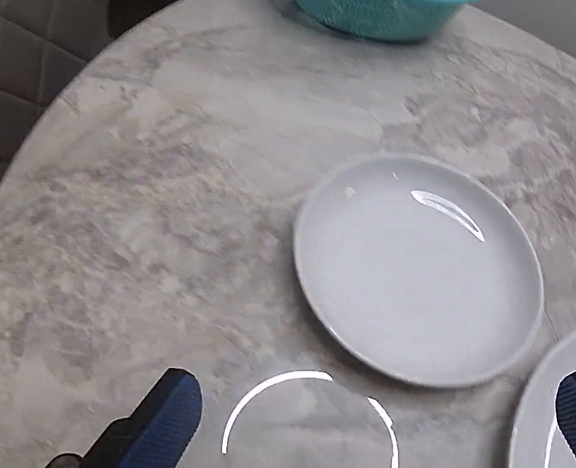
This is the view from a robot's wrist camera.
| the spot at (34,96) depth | 54.9 cm |
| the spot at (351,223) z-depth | 30.8 cm |
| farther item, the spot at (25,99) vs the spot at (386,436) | the spot at (25,99) |
